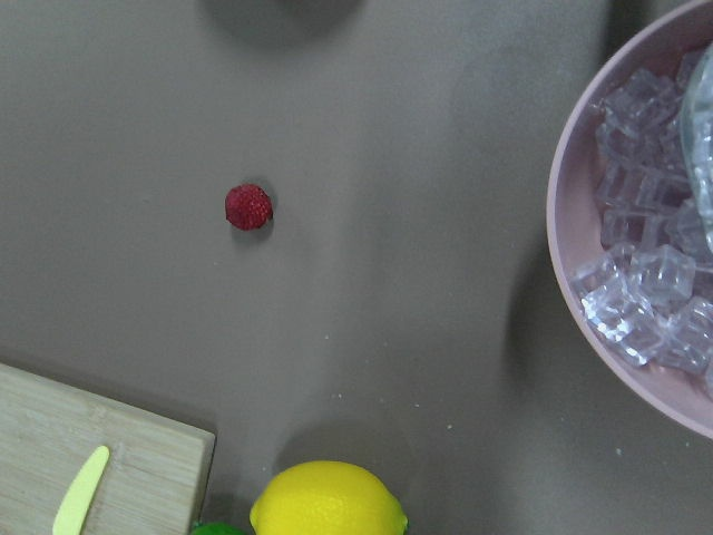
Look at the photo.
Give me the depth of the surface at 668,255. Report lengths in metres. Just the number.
0.249

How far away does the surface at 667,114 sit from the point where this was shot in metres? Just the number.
0.249

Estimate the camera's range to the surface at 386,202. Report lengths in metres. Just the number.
0.346

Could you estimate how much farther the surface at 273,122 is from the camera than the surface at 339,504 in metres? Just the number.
0.082

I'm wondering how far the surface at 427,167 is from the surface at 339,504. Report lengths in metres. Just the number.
0.212

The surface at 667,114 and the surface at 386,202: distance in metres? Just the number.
0.166

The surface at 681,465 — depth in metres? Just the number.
0.298

